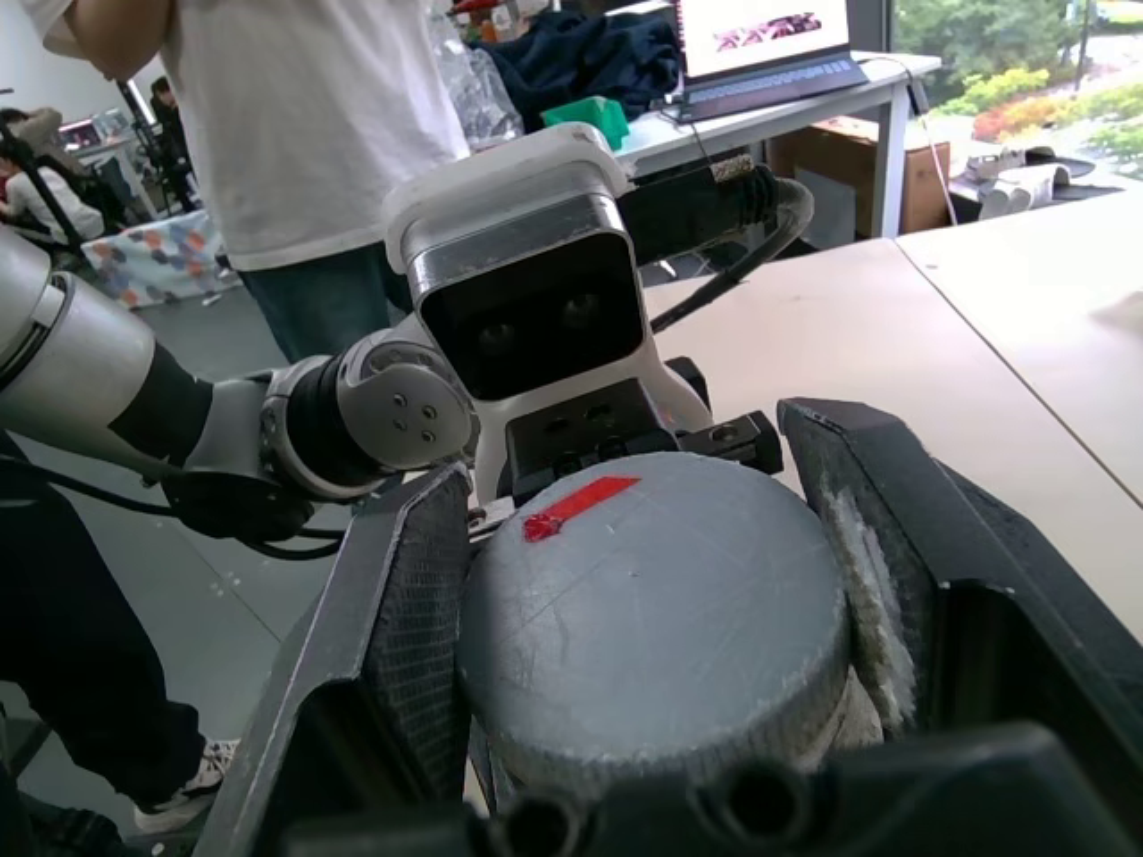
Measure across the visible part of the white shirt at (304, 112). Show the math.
Physical size ≈ 36.1 cm
Edges: (190, 146), (438, 74)
Apparent size = √((438 − 190)² + (146 − 74)²) = 258 px
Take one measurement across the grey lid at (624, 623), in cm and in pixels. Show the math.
Physical size ≈ 4.3 cm
Edges: (460, 651), (842, 587)
Apparent size = √((842 − 460)² + (651 − 587)²) = 387 px
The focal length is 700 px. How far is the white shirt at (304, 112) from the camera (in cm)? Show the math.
Distance from the camera = focal length × physical size ÷ apparent size = 700 × 36.1 ÷ 258 = 97.9 cm
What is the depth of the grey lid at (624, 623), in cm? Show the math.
Distance from the camera = focal length × physical size ÷ apparent size = 700 × 4.3 ÷ 387 = 7.8 cm
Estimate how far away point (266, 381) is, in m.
0.327
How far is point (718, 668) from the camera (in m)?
0.074
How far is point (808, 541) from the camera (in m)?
0.081
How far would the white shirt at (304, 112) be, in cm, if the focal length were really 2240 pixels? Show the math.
Distance from the camera = focal length × physical size ÷ apparent size = 2240 × 36.1 ÷ 258 = 313.4 cm
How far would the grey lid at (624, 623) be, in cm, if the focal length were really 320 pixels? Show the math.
Distance from the camera = focal length × physical size ÷ apparent size = 320 × 4.3 ÷ 387 = 3.6 cm
